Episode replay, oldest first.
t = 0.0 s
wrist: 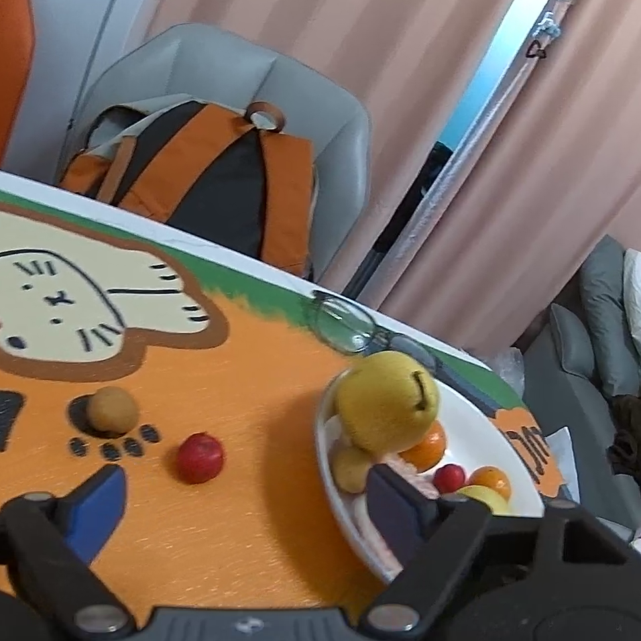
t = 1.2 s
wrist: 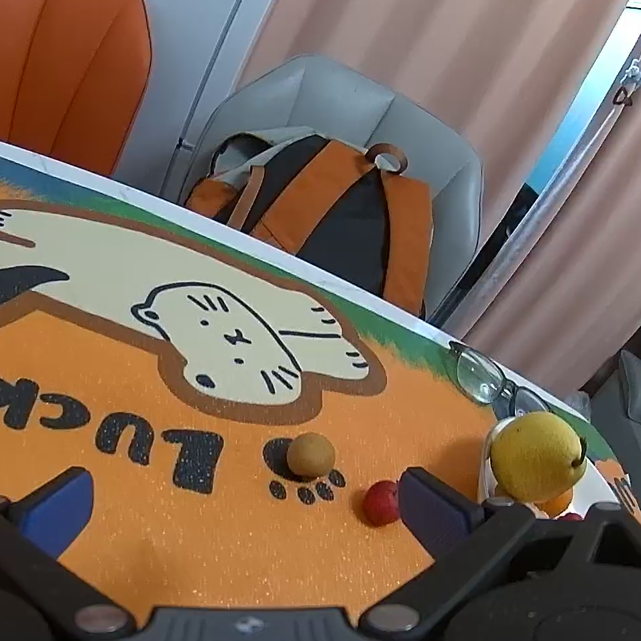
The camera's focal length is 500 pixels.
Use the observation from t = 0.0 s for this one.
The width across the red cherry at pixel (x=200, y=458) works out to 2.9 cm.
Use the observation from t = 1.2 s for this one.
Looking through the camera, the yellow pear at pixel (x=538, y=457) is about 26.5 cm away.
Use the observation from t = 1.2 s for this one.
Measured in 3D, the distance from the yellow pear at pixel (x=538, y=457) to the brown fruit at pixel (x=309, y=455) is 14.4 cm.
